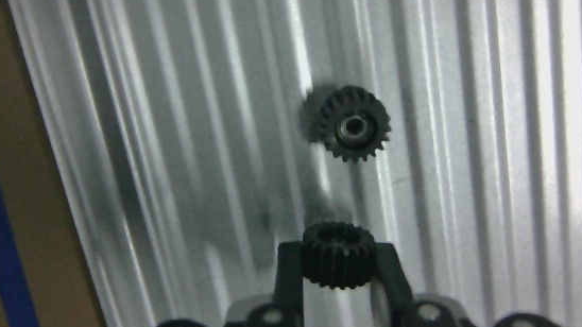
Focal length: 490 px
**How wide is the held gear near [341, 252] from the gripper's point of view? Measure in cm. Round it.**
Measured across, the held gear near [341, 252] comes to 2 centimetres.

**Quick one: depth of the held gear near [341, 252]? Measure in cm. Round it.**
The camera sees the held gear near [341, 252] at a depth of 14 centimetres.

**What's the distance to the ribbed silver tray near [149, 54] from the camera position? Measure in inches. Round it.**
In camera coordinates, the ribbed silver tray near [149, 54] has a depth of 6 inches.

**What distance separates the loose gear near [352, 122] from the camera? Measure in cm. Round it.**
In this image, the depth of the loose gear near [352, 122] is roughly 15 centimetres.

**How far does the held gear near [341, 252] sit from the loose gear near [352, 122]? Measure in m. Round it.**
A straight line from the loose gear near [352, 122] to the held gear near [341, 252] would be 0.04 metres long.

